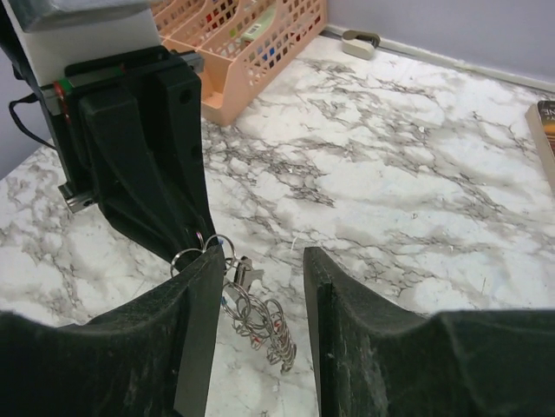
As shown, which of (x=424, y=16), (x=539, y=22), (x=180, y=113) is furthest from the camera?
(x=424, y=16)

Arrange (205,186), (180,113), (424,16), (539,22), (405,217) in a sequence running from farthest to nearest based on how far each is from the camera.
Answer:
1. (424,16)
2. (539,22)
3. (405,217)
4. (205,186)
5. (180,113)

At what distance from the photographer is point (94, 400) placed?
0.156ft

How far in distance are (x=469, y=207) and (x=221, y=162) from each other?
1.177ft

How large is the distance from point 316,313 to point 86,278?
0.474 meters

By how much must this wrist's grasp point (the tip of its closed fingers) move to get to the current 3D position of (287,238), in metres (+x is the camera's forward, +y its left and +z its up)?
(0.304, -0.018, -0.019)

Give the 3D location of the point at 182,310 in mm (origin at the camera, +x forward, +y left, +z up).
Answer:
(83, 23, -24)

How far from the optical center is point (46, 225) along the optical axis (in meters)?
0.539

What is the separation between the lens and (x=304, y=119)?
22.02 inches

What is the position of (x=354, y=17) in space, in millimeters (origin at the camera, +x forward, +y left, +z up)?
(644, -143, 365)

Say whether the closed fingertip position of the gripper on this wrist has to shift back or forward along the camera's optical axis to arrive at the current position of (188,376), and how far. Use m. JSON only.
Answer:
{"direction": "back", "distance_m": 0.066}

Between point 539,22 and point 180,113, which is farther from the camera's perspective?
point 539,22

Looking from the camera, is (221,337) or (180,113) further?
(221,337)

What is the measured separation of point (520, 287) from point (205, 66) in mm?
555

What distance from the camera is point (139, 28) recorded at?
15.3 cm

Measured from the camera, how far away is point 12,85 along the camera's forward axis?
59.8 cm

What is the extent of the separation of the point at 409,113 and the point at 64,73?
49.2 cm

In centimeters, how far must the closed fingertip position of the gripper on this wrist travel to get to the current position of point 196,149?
7.5

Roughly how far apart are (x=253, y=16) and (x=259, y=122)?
21.9 cm

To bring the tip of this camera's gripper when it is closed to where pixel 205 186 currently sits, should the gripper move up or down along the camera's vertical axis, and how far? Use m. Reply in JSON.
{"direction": "up", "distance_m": 0.032}

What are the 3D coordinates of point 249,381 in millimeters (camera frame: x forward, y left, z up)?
(371, 33, -187)

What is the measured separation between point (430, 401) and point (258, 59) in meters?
0.606

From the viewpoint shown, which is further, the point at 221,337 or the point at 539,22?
the point at 539,22

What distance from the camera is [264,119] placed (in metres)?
0.575

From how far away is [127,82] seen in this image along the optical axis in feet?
0.504

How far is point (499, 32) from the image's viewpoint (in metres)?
0.515

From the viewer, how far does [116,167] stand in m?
0.160
